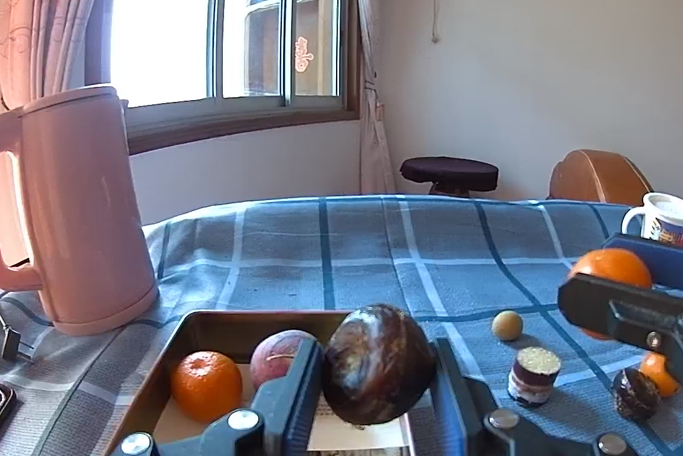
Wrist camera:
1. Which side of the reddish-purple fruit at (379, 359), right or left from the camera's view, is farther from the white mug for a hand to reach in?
left
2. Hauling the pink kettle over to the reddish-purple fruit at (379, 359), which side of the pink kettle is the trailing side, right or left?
left
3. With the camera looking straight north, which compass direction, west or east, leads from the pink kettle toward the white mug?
east
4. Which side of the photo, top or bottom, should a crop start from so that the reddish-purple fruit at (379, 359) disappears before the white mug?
bottom
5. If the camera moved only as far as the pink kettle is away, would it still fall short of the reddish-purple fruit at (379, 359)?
no
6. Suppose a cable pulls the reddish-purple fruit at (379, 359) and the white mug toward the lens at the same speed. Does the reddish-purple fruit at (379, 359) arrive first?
yes
